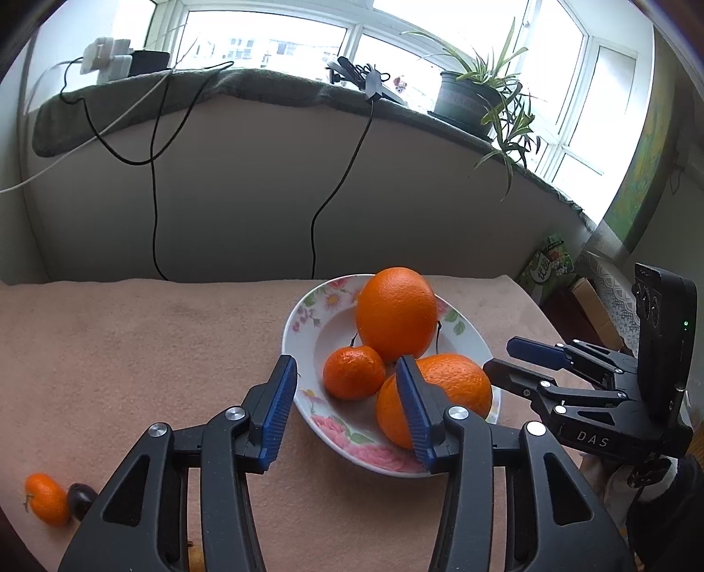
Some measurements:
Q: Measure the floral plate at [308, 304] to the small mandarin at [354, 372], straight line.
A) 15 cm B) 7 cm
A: B
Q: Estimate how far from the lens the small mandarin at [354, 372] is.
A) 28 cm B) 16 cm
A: B
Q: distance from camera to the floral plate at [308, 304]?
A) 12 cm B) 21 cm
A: B
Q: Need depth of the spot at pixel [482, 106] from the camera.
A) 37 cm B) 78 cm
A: A
